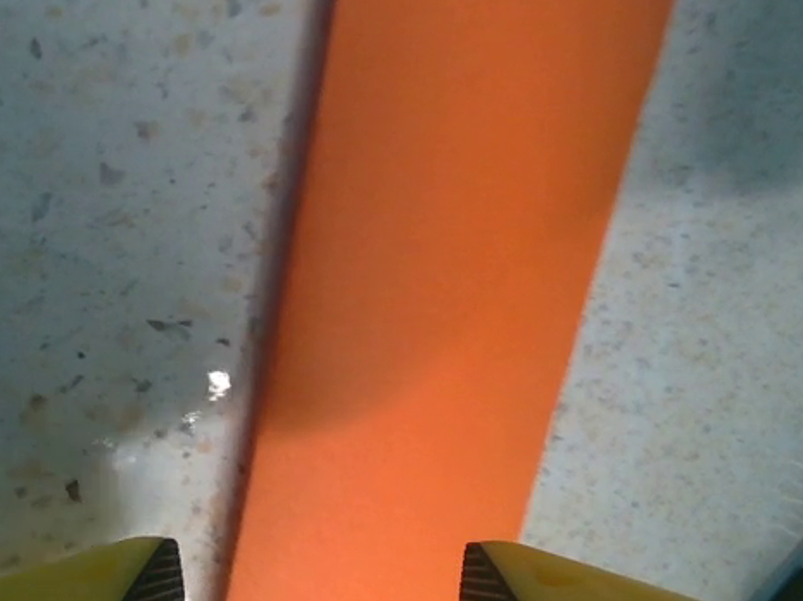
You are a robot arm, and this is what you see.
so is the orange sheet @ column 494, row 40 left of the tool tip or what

nope

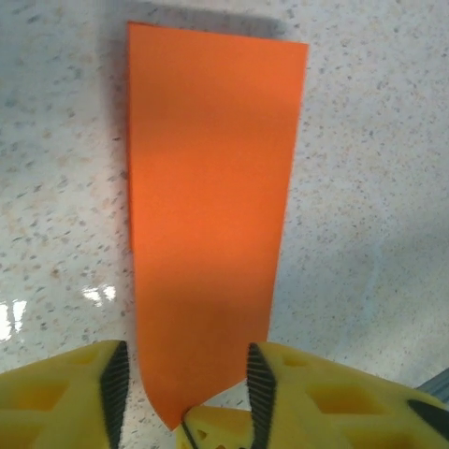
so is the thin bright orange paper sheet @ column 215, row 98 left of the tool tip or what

nope

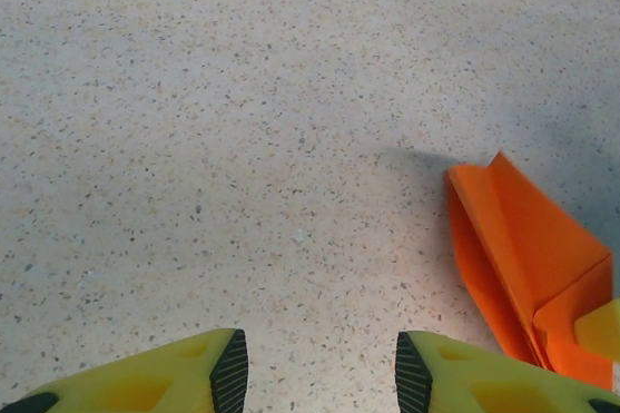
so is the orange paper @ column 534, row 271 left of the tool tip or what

nope

